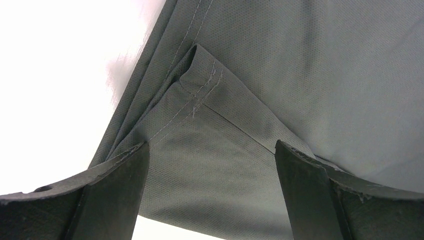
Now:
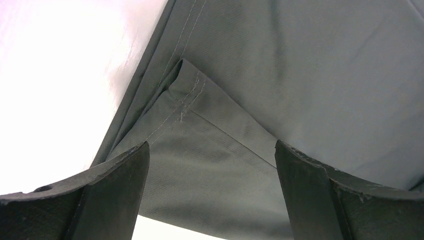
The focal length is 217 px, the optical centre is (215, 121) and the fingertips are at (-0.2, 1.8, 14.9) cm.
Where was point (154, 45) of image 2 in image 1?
[162, 28]
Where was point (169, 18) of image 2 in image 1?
out of view
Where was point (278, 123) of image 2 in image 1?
[300, 120]
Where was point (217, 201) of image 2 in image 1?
[228, 203]
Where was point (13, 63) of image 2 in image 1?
out of view
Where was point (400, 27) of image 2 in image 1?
out of view
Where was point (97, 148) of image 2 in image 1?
[97, 146]
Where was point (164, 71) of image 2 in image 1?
[173, 59]
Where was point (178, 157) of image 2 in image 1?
[189, 156]
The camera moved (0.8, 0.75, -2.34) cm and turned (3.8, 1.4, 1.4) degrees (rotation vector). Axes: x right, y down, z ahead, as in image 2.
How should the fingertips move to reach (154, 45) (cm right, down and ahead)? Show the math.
Match in image 1: (162, 28)
Lens distortion: small
Corrected for the turn = (162, 28) rotated by (-3.8, -1.4, -1.4) degrees = (156, 45)
Shift in x = 156 - 154 = 2 px, too small to triangulate
Estimated depth ≈ 15.5 cm
Right of the camera = (x - centre x) × depth / focal length = (154 - 215) × 15.5 / 217 = -4.4 cm
Down from the camera = (y - centre y) × depth / focal length = (45 - 121) × 15.5 / 217 = -5.4 cm
Offset = (right, down, depth) - fingertips = (-4.4, -5.4, 15.5) - (-0.2, 1.8, 14.9) = (-4.2, -7.2, 0.6) cm
Would closing now pinch that exact spot? no
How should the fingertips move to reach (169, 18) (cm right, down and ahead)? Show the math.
Match in image 1: out of view, so can't triangulate
Estimated depth ≈ 15.2 cm
Right of the camera = (x - centre x) × depth / focal length = (169 - 215) × 15.2 / 217 = -3.2 cm
Down from the camera = (y - centre y) × depth / focal length = (18 - 121) × 15.2 / 217 = -7.2 cm
Offset = (right, down, depth) - fingertips = (-3.2, -7.2, 15.2) - (-0.2, 1.8, 14.9) = (-3.0, -9.0, 0.3) cm
Would closing now pinch that exact spot? no
